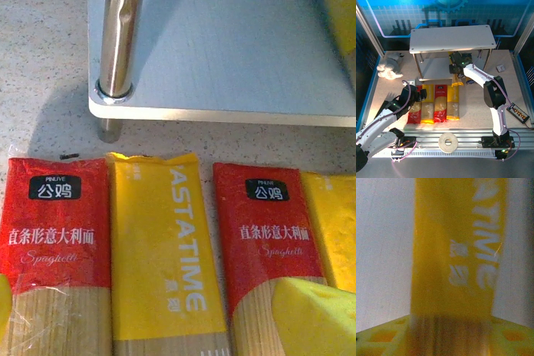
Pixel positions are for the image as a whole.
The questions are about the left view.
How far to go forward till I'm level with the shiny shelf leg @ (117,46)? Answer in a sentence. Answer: Measured along the approach axis, the fingertips are short of the shiny shelf leg @ (117,46) by 145 millimetres.
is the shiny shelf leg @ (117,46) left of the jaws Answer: yes
